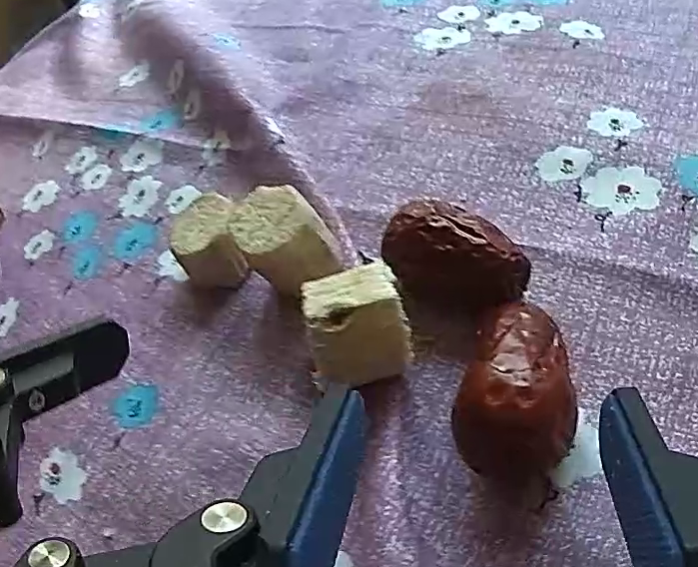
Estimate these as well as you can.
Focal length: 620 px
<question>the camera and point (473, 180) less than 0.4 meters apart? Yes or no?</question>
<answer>yes</answer>
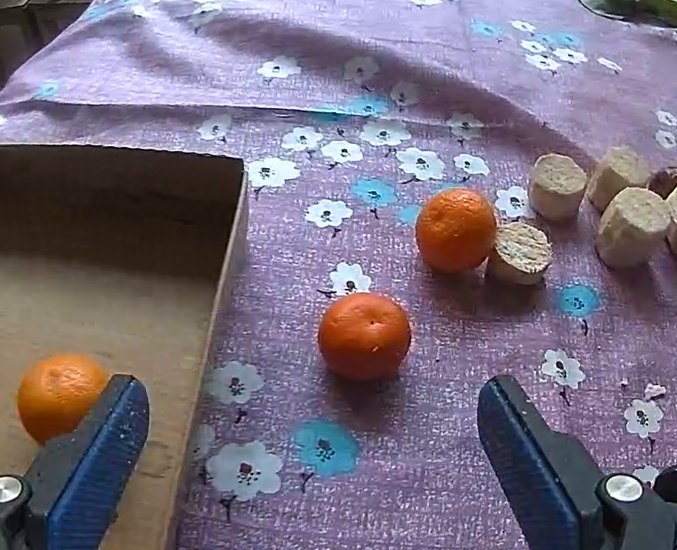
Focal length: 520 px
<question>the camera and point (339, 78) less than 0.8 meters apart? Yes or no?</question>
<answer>yes</answer>
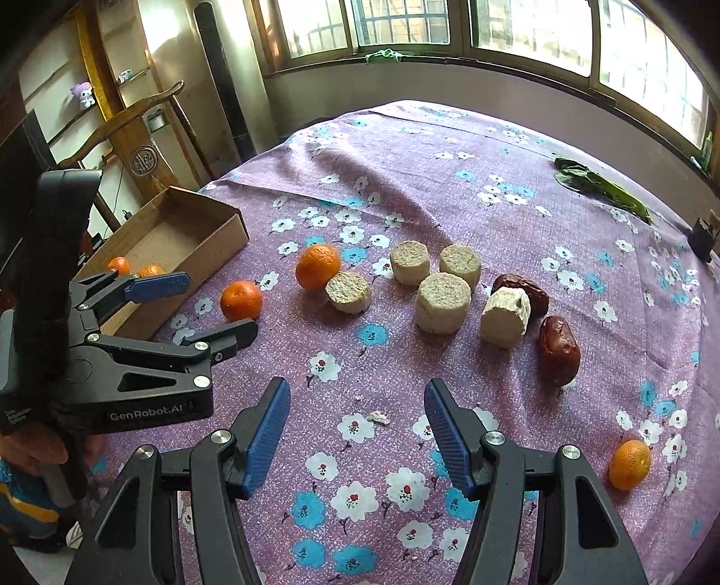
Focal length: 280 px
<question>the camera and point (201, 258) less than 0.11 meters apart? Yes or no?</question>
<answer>no</answer>
